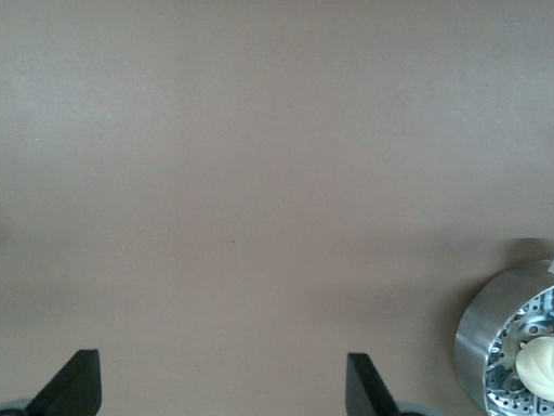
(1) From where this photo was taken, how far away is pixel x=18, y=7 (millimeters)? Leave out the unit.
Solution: 484
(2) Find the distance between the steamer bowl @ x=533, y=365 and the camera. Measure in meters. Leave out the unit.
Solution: 0.543
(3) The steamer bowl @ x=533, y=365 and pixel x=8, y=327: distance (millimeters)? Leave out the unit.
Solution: 687
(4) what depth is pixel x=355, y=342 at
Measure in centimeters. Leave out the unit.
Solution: 55.9
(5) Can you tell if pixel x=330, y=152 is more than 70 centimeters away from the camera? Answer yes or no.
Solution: No
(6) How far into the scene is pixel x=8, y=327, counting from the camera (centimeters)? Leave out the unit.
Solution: 53.8
